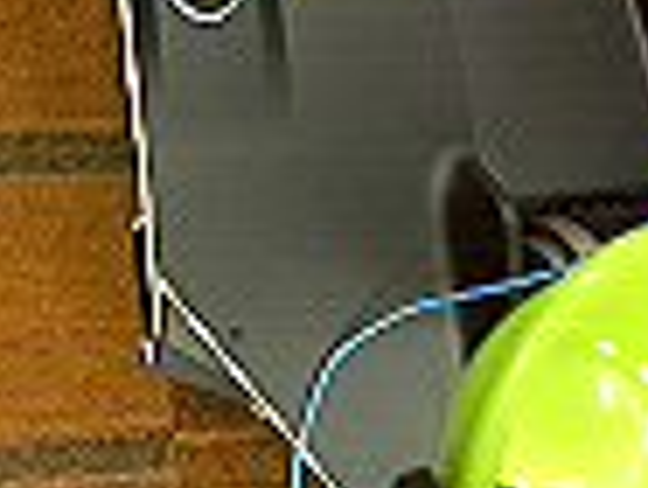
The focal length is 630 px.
How far is the surface at (121, 275) from where the picture was taken?
Options: 473mm | 223mm | 325mm | 689mm
Answer:
689mm
How much farther into the scene does the surface at (142, 421) lie than the surface at (414, 345)?
Options: 287mm | 2794mm | 613mm | 1308mm
Answer:
287mm
Find the depth of the surface at (456, 407).
Options: 143mm | 54mm | 33mm | 88mm
Answer:
143mm
In the actual world, the surface at (108, 247) is how far from the surface at (163, 170)?
Options: 474mm | 315mm
Answer:
315mm
How far does the camera sit from the surface at (121, 379)?
Options: 694mm | 1424mm
Answer:
694mm
